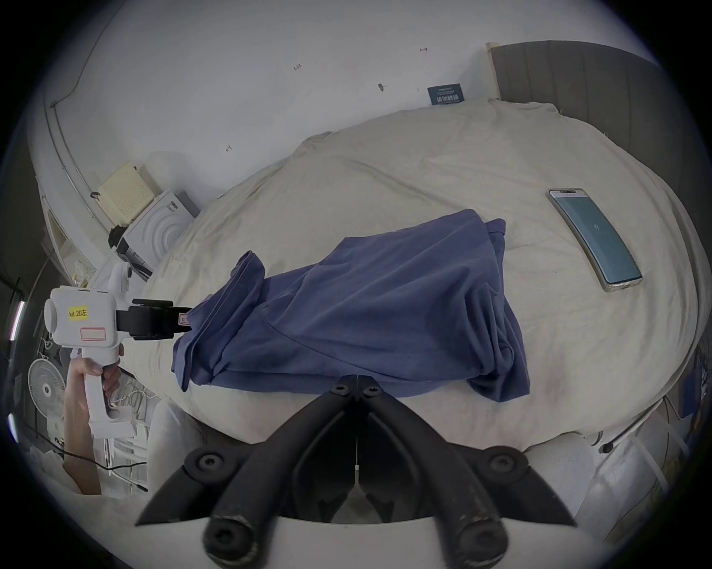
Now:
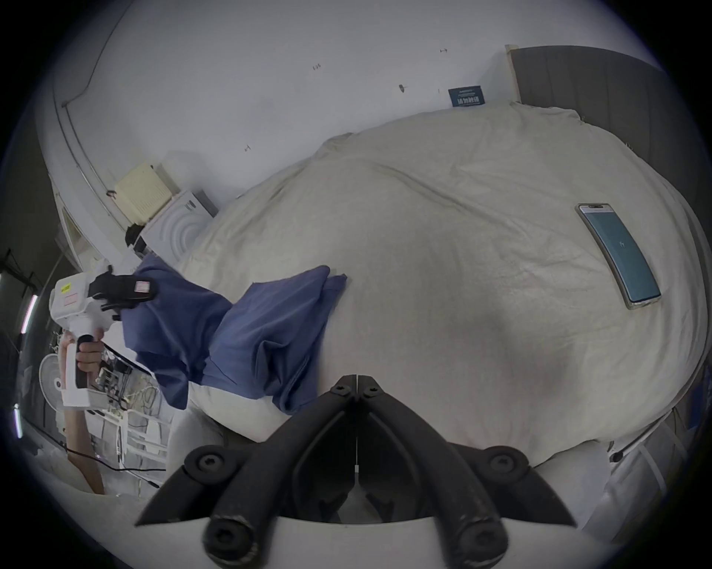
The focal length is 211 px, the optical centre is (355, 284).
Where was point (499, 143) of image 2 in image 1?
[471, 136]
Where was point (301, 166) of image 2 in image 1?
[279, 165]
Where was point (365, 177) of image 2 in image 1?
[337, 173]
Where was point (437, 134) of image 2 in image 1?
[412, 130]
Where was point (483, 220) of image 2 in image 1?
[448, 208]
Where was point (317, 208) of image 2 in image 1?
[290, 205]
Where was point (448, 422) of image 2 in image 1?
hidden
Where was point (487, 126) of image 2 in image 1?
[462, 121]
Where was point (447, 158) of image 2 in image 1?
[417, 152]
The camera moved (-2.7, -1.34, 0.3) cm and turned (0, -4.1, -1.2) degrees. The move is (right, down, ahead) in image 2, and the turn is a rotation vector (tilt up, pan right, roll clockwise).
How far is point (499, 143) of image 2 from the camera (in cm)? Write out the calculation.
In image 1: (471, 136)
Lens distortion: too large to triangulate
Depth ~ 32.2 cm
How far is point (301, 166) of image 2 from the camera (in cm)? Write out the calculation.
In image 1: (279, 165)
Lens distortion: too large to triangulate
Depth ~ 81.9 cm
